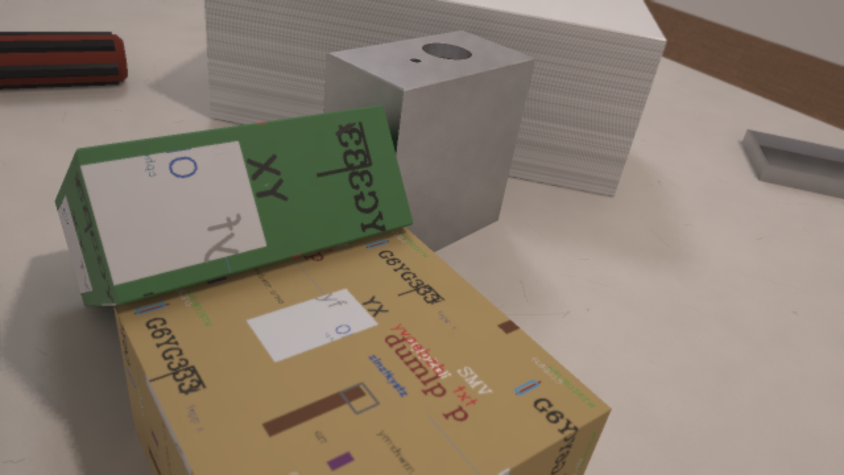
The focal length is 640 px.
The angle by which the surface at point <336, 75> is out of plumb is 0 degrees.
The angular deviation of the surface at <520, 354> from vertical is 90 degrees.
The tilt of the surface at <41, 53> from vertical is 22 degrees.
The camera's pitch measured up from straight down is 57 degrees.
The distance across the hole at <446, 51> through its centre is 19 mm.
